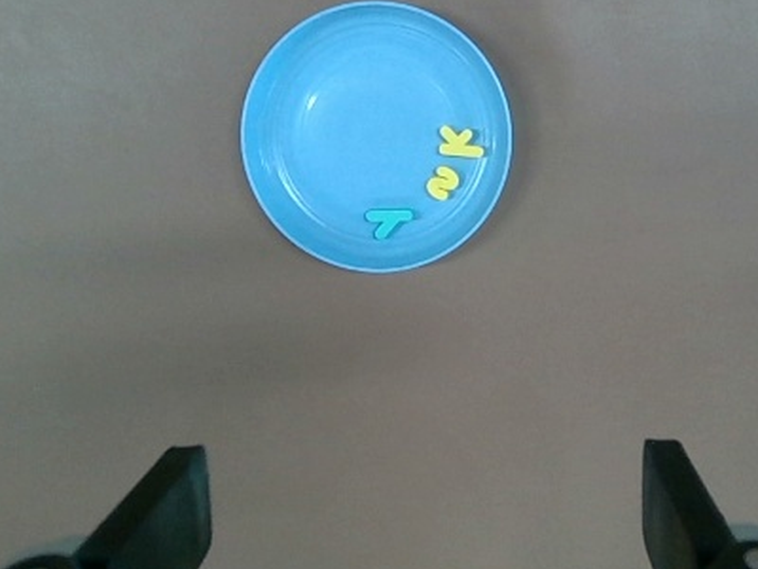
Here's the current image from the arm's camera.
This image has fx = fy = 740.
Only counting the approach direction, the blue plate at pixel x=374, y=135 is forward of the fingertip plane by 40 cm.
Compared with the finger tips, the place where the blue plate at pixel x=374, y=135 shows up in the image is higher.
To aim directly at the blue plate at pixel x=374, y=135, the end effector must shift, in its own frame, up.
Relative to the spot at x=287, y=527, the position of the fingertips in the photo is higher.
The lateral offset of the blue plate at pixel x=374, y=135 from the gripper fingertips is 7 cm to the left.
